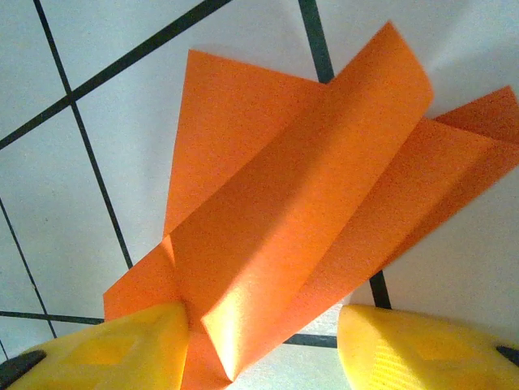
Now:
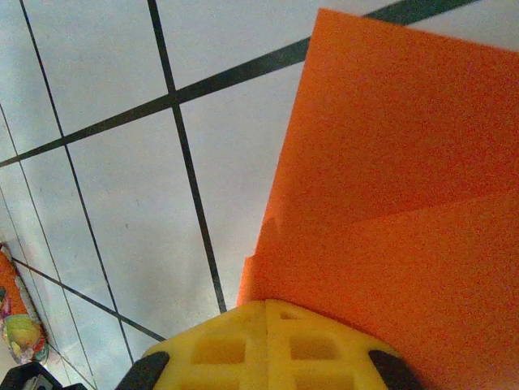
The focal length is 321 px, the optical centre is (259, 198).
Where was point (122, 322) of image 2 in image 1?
[51, 321]
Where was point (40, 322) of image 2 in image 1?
out of view
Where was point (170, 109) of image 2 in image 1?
[69, 107]
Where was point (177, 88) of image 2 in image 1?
[72, 89]
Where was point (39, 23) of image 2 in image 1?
out of view
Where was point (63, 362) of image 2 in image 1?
out of view
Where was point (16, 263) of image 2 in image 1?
out of view
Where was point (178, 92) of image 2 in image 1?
[74, 91]
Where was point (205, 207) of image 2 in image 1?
[105, 179]
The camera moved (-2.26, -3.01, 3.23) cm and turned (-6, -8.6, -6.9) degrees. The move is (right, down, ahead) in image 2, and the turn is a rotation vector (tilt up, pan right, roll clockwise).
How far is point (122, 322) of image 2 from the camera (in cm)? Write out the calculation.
Same point in image 1: (51, 321)
Lens distortion: small
With the camera's turn undone = (51, 321) rotated by (6, 8.6, 6.9) degrees = (109, 256)
Shift in y = 256 − 322 = -66 px
Pixels from centre = 256 − 198 = 58 px
Depth = (focal length × move down − pixels from centre × move ahead) ÷ shift = (321 × (-3.01) − 58 × 3.23) ÷ (-66) = (-966.21 − 187.34) ÷ (-66) = -1153.55 ÷ (-66) = 17.5 cm
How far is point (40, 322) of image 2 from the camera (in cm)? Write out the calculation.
Same point in image 1: out of view, so can't triangulate
Estimated depth ≈ 34.9 cm
